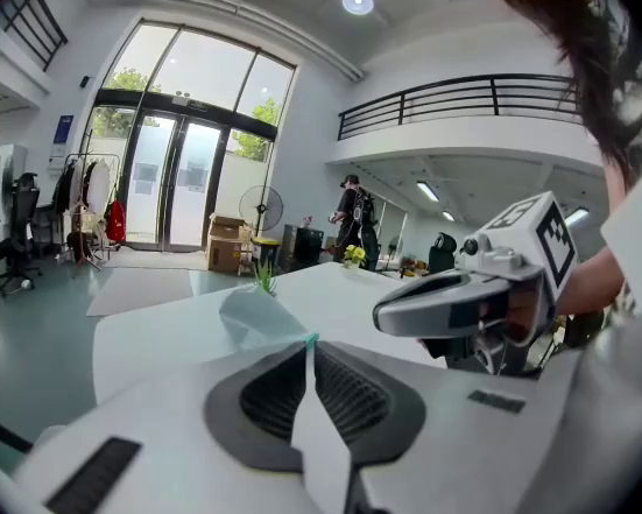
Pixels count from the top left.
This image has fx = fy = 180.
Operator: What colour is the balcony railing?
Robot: The balcony railing is black.
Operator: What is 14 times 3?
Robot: 42
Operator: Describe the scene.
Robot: A bright, high-ceilinged room with tall glass doors and a railed balcony is seen over a white table. A handheld device with black-and-white square markers is on the right, and a gripper is at the bottom. In the background are a standing fan, cardboard boxes, a clothes rack and a person in dark clothes.
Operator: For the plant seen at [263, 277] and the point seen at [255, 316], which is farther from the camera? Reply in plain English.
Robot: The plant is further.
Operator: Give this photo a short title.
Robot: Gripper's view of a bright workspace
